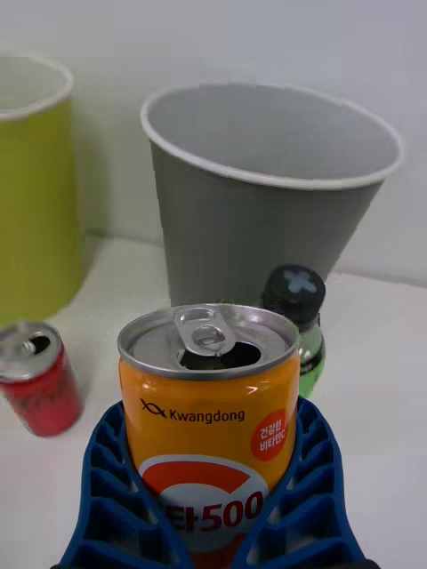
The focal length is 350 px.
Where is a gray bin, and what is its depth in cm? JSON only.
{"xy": [235, 187], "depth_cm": 21.5}
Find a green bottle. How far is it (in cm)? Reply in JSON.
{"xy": [300, 295], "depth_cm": 17.1}
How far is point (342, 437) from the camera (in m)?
0.333
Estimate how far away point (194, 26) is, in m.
0.320
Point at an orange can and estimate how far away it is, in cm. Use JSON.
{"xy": [213, 463], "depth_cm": 8.9}
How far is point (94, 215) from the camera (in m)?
0.492
